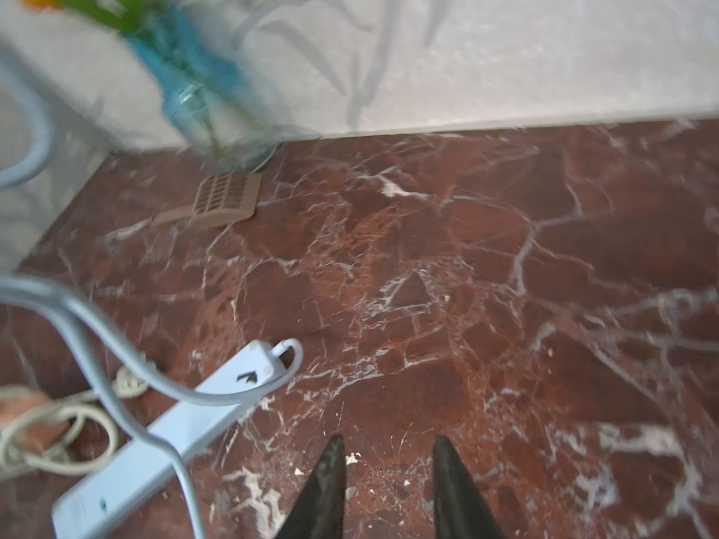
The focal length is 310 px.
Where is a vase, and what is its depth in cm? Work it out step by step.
Location: (211, 108)
Edge pixels: (168, 118), (238, 70)
Apparent span = √((238 − 168)² + (118 − 70)²) = 85 px
Physical span ≈ 12.0 cm
Depth = focal length × physical span / apparent span = 310 × 12.0 / 85 = 43.8 cm
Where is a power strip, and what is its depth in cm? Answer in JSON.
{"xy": [114, 489], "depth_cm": 28.7}
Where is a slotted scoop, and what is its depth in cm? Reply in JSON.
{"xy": [226, 200], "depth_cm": 45.0}
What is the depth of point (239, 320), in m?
0.370
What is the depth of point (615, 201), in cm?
31.9
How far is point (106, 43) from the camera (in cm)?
48.4
